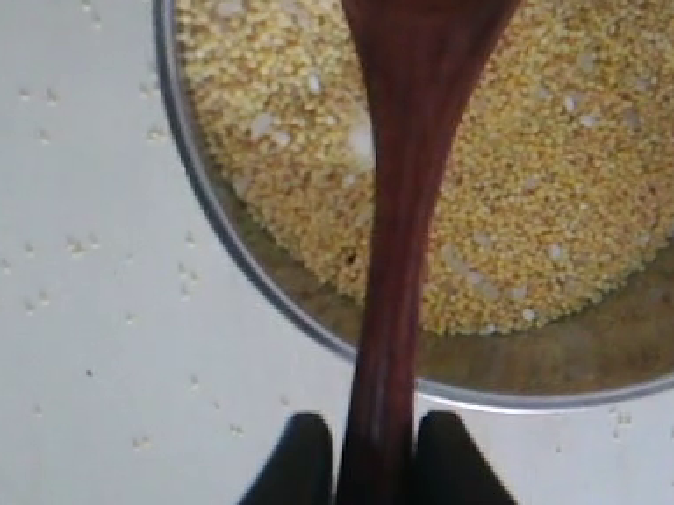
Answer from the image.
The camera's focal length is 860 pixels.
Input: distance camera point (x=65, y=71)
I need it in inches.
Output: ~7.7 inches
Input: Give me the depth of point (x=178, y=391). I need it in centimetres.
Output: ~23.5 centimetres
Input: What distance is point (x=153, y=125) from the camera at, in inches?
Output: ~8.0 inches
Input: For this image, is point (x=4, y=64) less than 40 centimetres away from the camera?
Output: yes
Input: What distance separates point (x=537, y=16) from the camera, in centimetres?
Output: ~15.9 centimetres
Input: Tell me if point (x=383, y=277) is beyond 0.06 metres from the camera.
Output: yes
